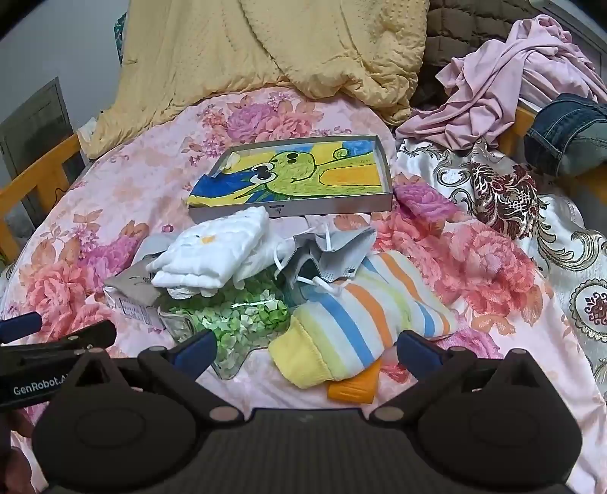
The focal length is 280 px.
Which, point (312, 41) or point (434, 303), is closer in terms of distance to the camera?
point (434, 303)

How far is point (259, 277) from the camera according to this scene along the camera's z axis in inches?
11.46

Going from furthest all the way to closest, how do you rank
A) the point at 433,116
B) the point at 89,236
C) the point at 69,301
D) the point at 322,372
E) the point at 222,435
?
the point at 433,116 → the point at 89,236 → the point at 69,301 → the point at 322,372 → the point at 222,435

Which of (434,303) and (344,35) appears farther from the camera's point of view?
(344,35)

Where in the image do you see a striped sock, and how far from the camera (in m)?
(364,323), 0.210 m

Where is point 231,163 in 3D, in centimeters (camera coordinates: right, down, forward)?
(-18.0, -23.5, 61.6)

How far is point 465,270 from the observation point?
306 mm

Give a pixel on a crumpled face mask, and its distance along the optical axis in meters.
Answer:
(334, 251), 0.256 meters

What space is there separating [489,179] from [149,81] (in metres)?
1.12

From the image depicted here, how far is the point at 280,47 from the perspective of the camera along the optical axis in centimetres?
67.9

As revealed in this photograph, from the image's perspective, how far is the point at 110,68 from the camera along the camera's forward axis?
2.915ft

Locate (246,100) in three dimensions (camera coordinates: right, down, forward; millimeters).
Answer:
(-176, -464, 693)

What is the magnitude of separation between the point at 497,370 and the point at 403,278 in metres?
0.21

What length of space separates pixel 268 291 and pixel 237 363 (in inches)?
3.28

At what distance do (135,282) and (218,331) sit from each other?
111mm

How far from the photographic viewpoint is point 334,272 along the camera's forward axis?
0.852 ft

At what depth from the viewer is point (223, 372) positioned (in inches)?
10.42

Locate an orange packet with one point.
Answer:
(355,384)

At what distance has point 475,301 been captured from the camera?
0.27 m

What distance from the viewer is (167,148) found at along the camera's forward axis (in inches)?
24.67
